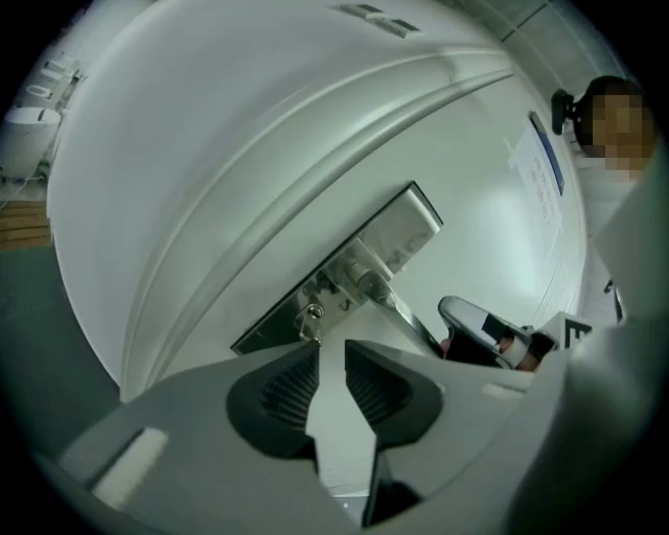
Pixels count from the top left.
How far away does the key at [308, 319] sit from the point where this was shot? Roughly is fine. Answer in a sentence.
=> It's roughly 179 mm from the lens.
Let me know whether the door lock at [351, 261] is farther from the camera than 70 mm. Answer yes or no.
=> Yes.
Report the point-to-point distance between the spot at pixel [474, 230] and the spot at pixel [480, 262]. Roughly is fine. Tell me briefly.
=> About 51 mm.
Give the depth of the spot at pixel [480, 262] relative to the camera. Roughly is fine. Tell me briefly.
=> Approximately 186 mm.
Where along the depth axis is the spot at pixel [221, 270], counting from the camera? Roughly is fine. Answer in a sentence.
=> Its depth is about 166 mm.
